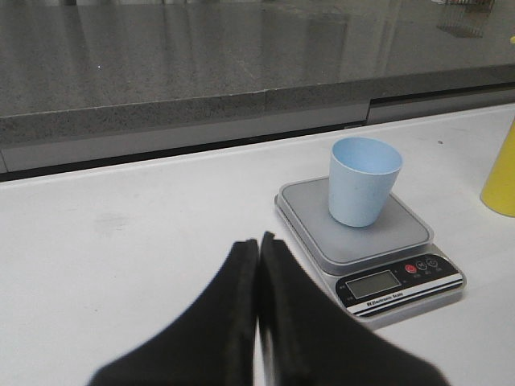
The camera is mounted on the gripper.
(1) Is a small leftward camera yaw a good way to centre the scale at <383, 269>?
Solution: no
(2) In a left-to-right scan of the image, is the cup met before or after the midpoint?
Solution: after
